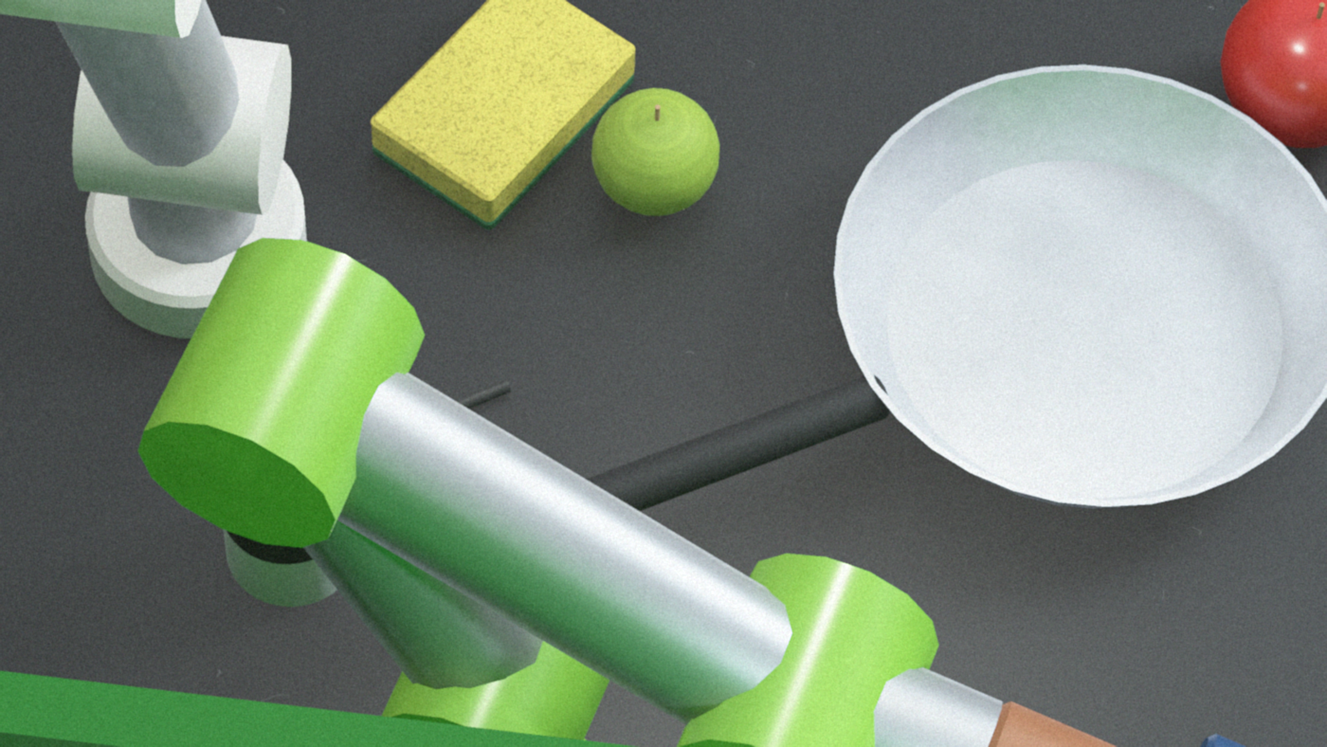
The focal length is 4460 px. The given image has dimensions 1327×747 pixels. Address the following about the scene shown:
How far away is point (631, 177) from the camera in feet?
6.84

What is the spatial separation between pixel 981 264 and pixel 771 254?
10.0 centimetres

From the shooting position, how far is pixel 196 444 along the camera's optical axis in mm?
1639

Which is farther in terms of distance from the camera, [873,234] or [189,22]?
[873,234]

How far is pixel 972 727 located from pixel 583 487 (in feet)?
0.57

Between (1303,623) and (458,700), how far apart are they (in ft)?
1.48

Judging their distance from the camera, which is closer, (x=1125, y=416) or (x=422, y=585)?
(x=422, y=585)

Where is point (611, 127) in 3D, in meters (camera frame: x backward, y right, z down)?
(-2.090, -0.024, -0.115)

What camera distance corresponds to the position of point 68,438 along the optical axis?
6.735ft

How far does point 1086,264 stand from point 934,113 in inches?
4.00

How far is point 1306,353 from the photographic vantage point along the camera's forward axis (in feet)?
6.79

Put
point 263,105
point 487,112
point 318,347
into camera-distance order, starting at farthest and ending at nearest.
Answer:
point 487,112 → point 263,105 → point 318,347

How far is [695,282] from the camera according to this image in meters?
2.10

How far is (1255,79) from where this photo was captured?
2.11 m

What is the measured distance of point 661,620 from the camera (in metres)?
1.69

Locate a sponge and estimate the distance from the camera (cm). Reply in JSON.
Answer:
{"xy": [502, 103], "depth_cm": 212.0}

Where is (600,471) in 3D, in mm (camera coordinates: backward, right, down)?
(-2051, -29, 45)

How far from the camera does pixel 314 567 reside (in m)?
1.99
